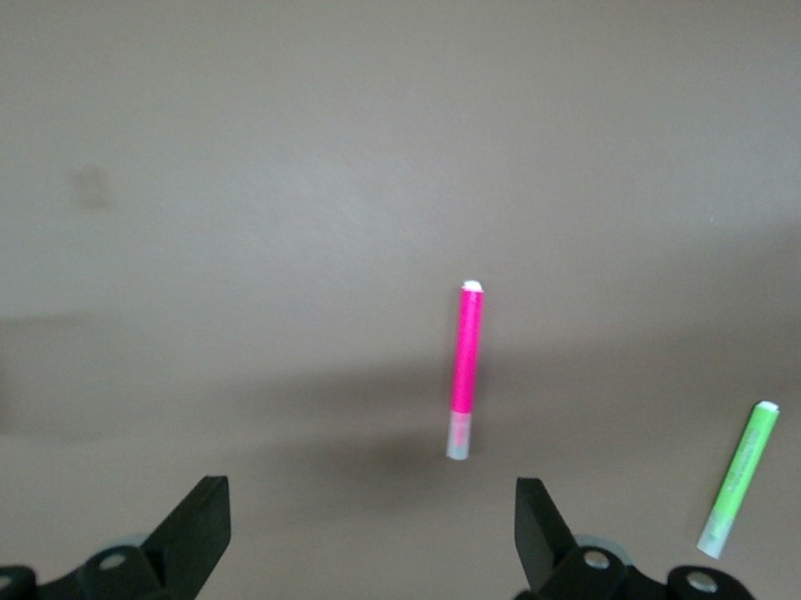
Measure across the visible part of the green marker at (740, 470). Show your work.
True size ≈ 13.4 cm
Edge pixels: (706, 554), (770, 401)
Size in pixels = sqrt((770 - 706)^2 + (554 - 401)^2) = 166 px
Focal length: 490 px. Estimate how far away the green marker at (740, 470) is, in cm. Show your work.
Depth = focal length * true size / size in pixels = 490 * 13.4 / 166 = 39.6 cm
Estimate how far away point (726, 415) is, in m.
0.387
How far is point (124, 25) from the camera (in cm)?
32.9
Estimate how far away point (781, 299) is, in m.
0.385
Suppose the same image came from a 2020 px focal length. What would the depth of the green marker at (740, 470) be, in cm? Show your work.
Depth = focal length * true size / size in pixels = 2020 * 13.4 / 166 = 163.1 cm
